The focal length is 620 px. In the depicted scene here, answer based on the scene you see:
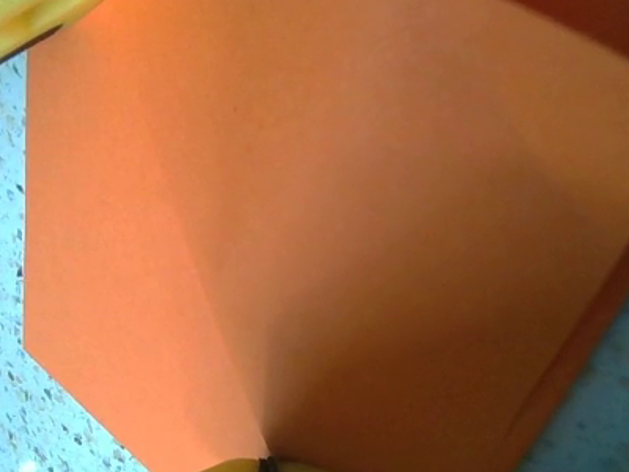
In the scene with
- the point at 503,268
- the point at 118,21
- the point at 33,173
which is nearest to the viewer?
the point at 503,268

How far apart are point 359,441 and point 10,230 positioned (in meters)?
0.086

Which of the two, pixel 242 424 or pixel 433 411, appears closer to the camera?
pixel 433 411

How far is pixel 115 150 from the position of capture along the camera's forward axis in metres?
0.095

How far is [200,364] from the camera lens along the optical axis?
9.5cm

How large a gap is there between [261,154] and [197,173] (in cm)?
1.2

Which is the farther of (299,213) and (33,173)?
(33,173)

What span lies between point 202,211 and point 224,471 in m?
0.036

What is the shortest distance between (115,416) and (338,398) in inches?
2.25

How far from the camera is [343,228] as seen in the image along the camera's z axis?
7.3 cm

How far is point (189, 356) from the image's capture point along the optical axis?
0.096 meters

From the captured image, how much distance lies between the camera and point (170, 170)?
3.46 inches

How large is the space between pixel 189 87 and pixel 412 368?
0.046 m

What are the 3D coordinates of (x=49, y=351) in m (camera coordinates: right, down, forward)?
(-0.056, 0.025, 0.126)

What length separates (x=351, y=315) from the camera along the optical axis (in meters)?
0.075

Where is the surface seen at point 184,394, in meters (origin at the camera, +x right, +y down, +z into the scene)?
(-0.021, 0.026, 0.100)

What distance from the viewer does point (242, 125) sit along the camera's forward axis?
3.07 inches

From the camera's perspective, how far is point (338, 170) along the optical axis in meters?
0.071

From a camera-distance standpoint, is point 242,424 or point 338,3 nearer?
point 338,3

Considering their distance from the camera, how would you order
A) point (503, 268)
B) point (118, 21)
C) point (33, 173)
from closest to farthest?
point (503, 268)
point (118, 21)
point (33, 173)

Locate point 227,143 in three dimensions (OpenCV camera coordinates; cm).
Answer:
(-1.1, -1.2, 8.0)

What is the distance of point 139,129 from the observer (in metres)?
0.090
